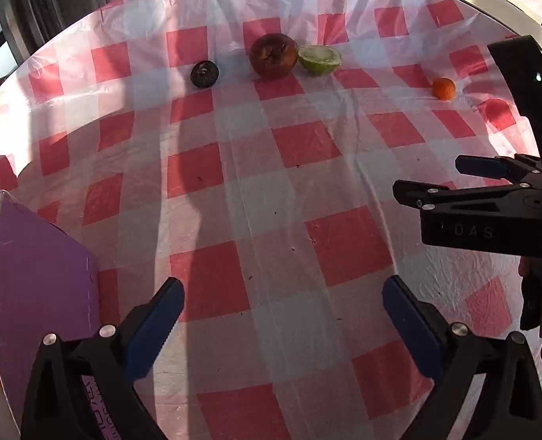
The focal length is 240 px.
- What's the camera depth reading for the brown-red round fruit at (273, 56)?
- 247 millimeters
- If I'm looking through this camera, how far away is the cut green fruit at (320, 59)?
- 262 millimeters
- Compute the depth of the spot at (256, 50) in camera coordinates.
- 249 millimeters
- For this image, determine the depth of the small orange at (443, 88).
- 250 millimeters
- depth from camera for the small dark fruit at (204, 73)
- 272 millimeters
- What's the camera's distance to the spot at (142, 245)?
- 193 millimeters
- Could you figure out which of the spot at (247, 60) and the spot at (114, 257) is farther away?
- the spot at (247, 60)
